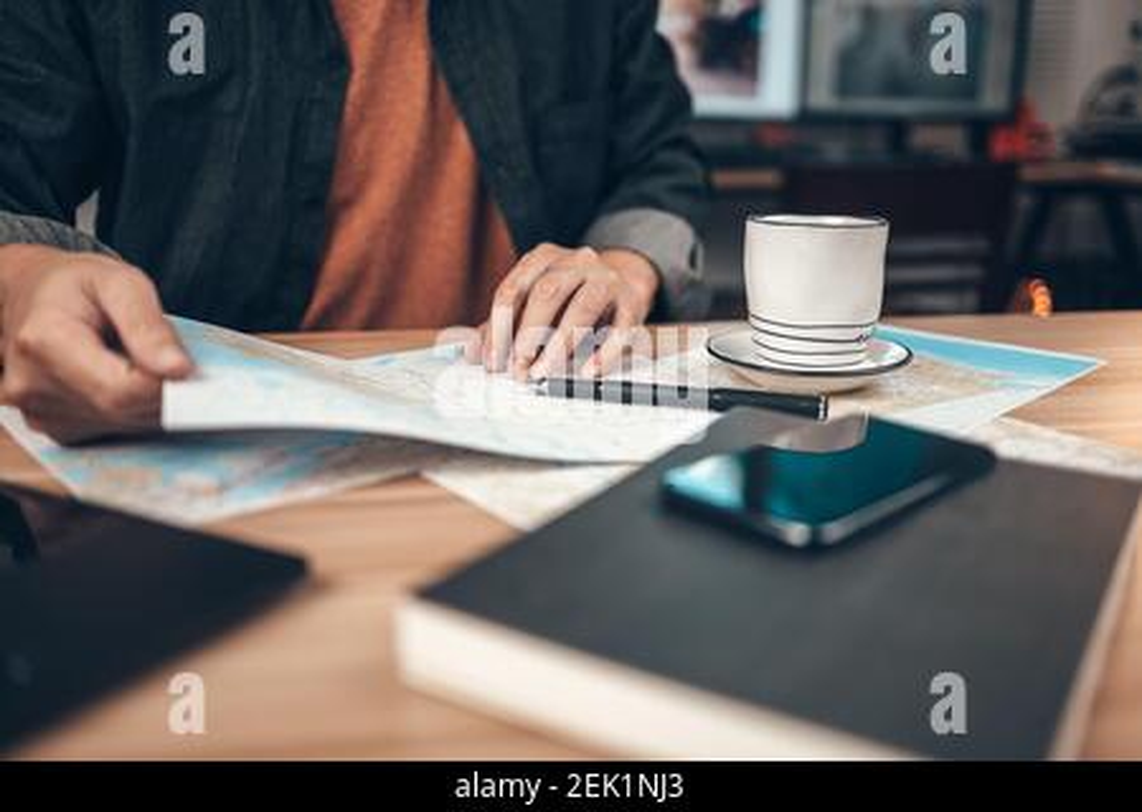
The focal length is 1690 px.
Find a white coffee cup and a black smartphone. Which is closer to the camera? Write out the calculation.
White coffee cup: at (815, 288), depth ≈ 84.1 cm
Black smartphone: at (826, 483), depth ≈ 64.7 cm
Comparison: 64.7 < 84.1
Closer: black smartphone
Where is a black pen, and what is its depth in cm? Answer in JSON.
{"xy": [683, 397], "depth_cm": 81.5}
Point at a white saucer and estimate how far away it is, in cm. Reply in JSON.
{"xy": [805, 376], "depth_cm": 83.7}
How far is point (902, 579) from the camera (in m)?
0.58
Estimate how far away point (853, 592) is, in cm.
57.4
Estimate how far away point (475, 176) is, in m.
1.20
